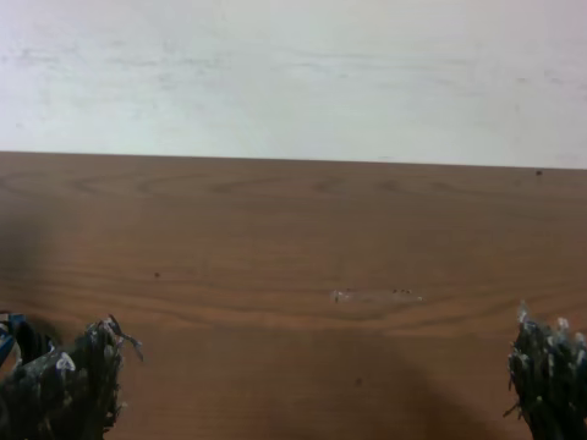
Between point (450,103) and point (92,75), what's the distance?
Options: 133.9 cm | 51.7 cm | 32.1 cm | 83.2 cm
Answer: 51.7 cm
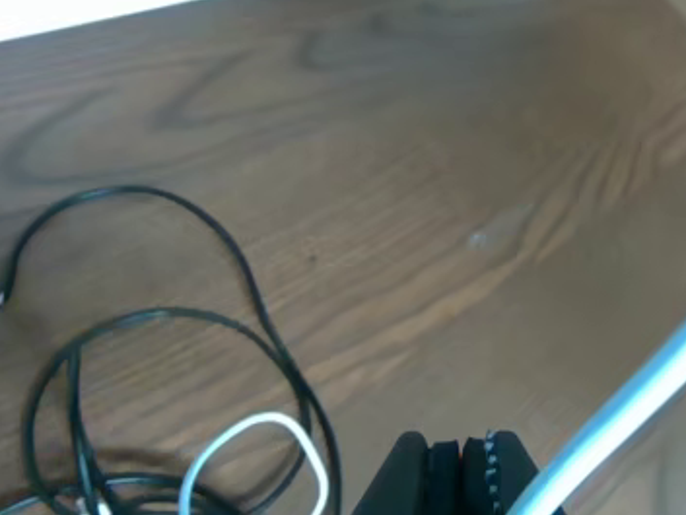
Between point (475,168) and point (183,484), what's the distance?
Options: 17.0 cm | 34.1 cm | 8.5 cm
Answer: 34.1 cm
